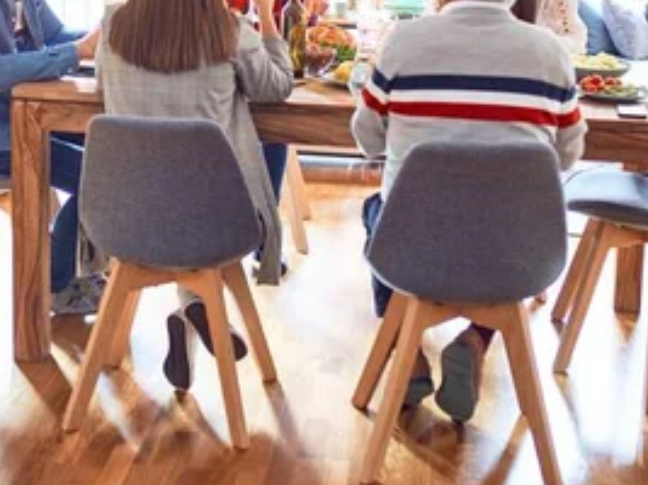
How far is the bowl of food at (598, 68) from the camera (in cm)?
387.9
